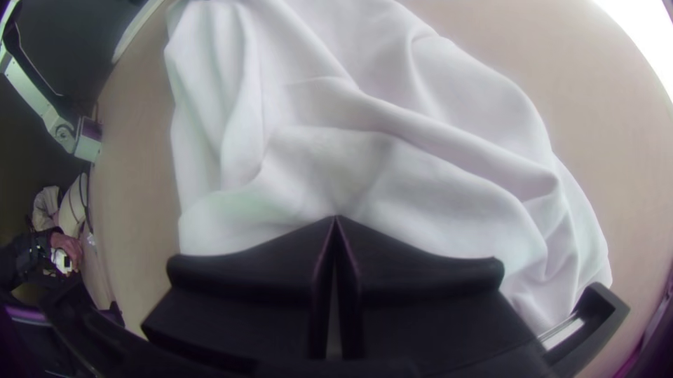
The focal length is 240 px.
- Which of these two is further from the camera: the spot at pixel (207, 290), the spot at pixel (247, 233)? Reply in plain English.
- In this photo, of the spot at pixel (207, 290) and the spot at pixel (247, 233), the more distant one is the spot at pixel (247, 233).
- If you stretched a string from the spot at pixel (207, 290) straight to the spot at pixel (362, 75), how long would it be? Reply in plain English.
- The spot at pixel (207, 290) and the spot at pixel (362, 75) sit about 0.131 m from each other.
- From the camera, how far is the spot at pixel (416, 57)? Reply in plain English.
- Seen from the camera, the spot at pixel (416, 57) lies at a depth of 0.126 m.
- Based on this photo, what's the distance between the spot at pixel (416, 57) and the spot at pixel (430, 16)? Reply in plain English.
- The 3D distance between the spot at pixel (416, 57) and the spot at pixel (430, 16) comes to 0.028 m.
